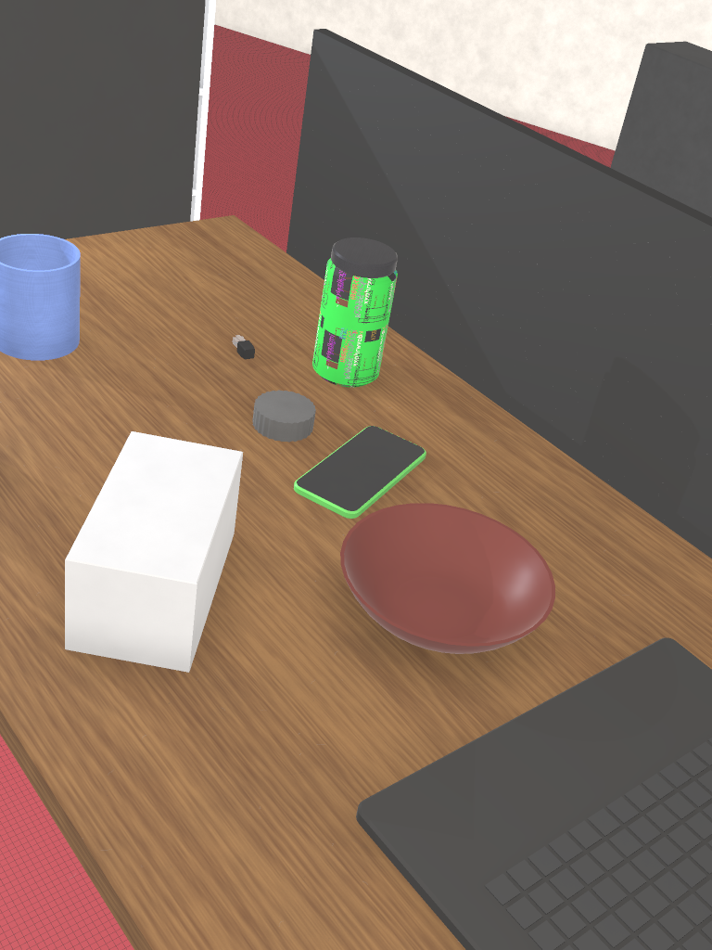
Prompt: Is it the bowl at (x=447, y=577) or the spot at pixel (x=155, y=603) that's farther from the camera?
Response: The bowl at (x=447, y=577).

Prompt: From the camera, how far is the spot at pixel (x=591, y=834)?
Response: 72.5 centimeters.

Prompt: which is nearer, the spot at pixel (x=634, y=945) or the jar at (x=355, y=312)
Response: The spot at pixel (x=634, y=945).

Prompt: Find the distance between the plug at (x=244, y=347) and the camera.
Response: 118.1 centimeters.

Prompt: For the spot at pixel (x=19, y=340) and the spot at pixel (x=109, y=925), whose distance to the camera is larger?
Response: The spot at pixel (x=109, y=925).

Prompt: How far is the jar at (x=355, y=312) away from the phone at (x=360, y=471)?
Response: 18.0 centimeters.

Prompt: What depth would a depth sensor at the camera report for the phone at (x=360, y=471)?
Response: 103.3 centimeters.

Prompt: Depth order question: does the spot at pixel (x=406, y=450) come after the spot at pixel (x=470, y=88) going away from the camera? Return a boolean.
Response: False

